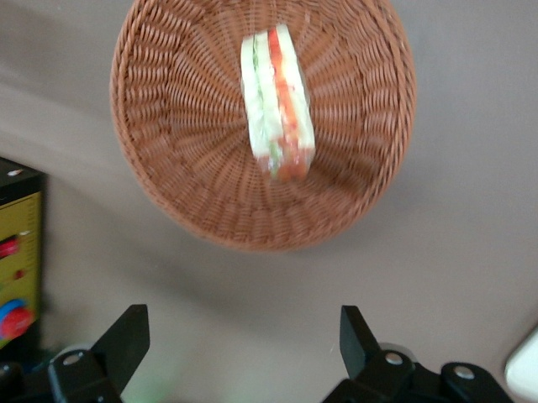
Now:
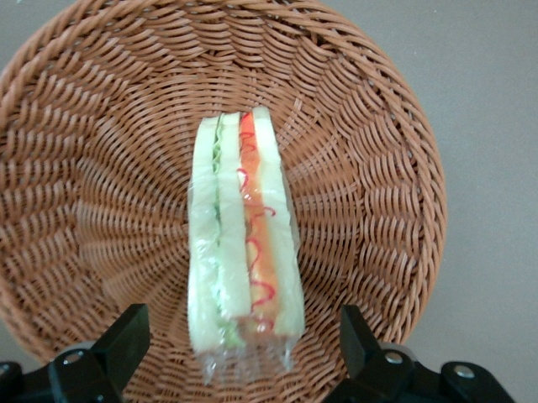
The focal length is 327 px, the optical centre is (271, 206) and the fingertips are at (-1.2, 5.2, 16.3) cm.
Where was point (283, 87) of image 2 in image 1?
[296, 8]
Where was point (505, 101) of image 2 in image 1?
out of view
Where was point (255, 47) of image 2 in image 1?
out of view
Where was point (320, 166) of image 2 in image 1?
[328, 62]
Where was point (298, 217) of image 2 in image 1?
[317, 103]
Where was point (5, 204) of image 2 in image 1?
[132, 116]
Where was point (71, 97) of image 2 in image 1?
[158, 40]
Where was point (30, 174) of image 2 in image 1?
[142, 96]
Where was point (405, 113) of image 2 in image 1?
[379, 10]
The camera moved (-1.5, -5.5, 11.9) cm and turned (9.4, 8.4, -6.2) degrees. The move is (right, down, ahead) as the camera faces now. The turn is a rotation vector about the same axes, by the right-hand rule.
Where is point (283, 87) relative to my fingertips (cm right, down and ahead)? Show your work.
Match in image 1: (296, 8)
Lens distortion: small
Corrected for the turn = (296, 8) rotated by (-9.4, -8.4, 6.2) degrees = (265, 77)
Disparity in x = 265 - 283 = -18 px
Pixels from centre = 265 - 271 = -6 px
Depth = (focal length * move right - pixels from centre * move ahead) / disparity = (327 * (-1.5) - (-6) * 11.9) / (-18) = (-490.5 - (-71.4)) / (-18) = -419.1 / (-18) = 23.3 cm
Right of the camera = (x - centre x) * depth / focal length = (283 - 271) * 23.3 / 327 = 0.9 cm
Down from the camera = (y - centre y) * depth / focal length = (87 - 206) * 23.3 / 327 = -8.5 cm
Offset = (right, down, depth) - fingertips = (0.9, -8.5, 23.3) - (-1.2, 5.2, 16.3) = (2.1, -13.7, 7.0) cm
Would the fingertips close on that exact spot? no
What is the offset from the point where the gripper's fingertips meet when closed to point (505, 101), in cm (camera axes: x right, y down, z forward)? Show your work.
Match in image 1: out of view, so can't triangulate
Depth: about 23.1 cm
Right of the camera: about 16.7 cm
Down from the camera: about -7.5 cm
Offset = (right, down, depth) - fingertips = (16.7, -7.5, 23.1) - (-1.2, 5.2, 16.3) = (17.9, -12.7, 6.8) cm
Would the fingertips close on that exact spot? no
